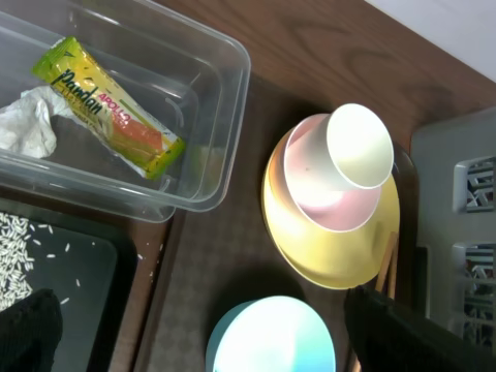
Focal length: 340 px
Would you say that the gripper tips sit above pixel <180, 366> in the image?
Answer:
Yes.
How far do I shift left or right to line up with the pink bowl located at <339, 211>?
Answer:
Right by 5.6 in.
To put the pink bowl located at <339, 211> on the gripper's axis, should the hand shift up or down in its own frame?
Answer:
Down.
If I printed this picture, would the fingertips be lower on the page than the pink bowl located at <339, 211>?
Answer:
Yes.
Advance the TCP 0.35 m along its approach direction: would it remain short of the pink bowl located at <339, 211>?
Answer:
No.
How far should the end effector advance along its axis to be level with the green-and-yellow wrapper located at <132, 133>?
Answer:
8.4 in.
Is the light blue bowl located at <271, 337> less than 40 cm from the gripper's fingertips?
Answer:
Yes.
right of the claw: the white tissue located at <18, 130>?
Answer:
No.
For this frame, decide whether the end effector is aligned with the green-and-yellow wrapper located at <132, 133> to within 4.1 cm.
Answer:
No.
